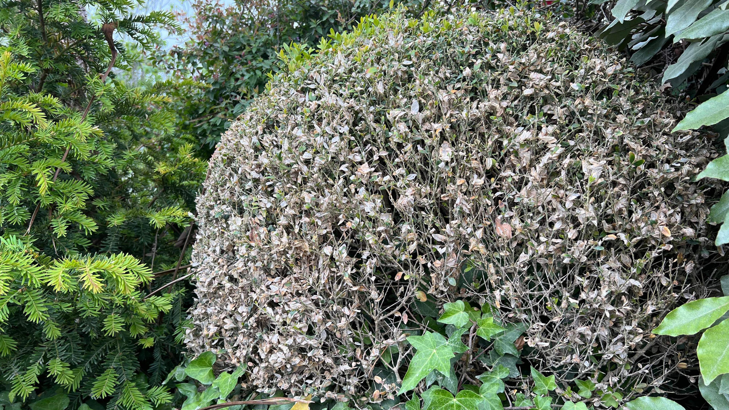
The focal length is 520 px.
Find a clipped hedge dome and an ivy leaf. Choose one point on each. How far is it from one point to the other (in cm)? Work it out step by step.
Clipped hedge dome: at (448, 204), depth: about 64.4 cm
Ivy leaf: at (427, 359), depth: about 58.6 cm
Offset across the image: about 17.9 cm
Depth offset = 64.4 - 58.6 = 5.8 cm
Straight-line distance = sqrt(offset across the image^2 + depth offset^2) = sqrt(17.9^2 + 5.8^2) = 18.8 cm
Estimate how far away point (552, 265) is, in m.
0.596
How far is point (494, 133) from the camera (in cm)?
63.6
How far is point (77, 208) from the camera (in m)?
0.874
